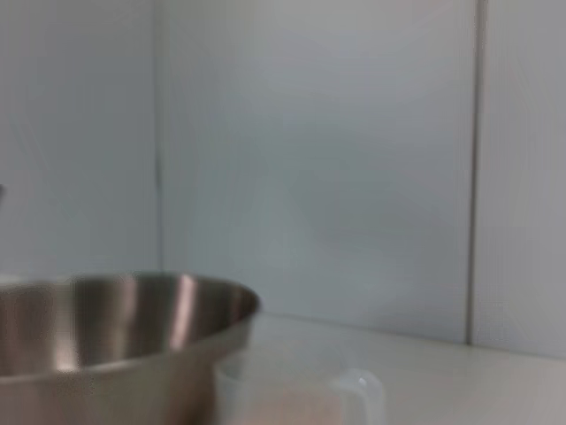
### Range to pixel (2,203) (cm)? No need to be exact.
89cm

